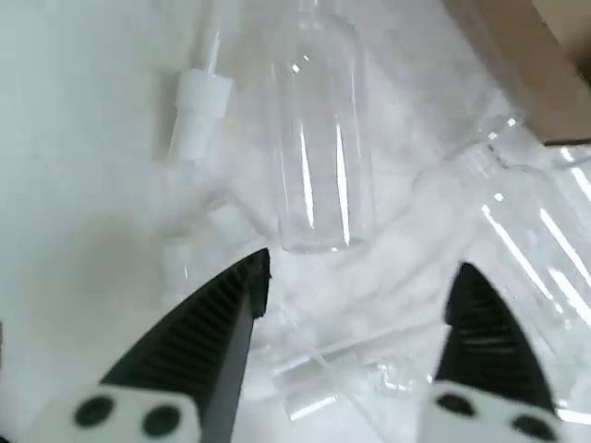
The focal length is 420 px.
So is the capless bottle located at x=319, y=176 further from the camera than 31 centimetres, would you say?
No

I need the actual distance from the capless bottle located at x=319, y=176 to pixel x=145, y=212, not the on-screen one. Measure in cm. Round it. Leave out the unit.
9

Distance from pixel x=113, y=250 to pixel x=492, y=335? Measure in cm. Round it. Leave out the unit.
17

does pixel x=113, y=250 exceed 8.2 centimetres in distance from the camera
Yes

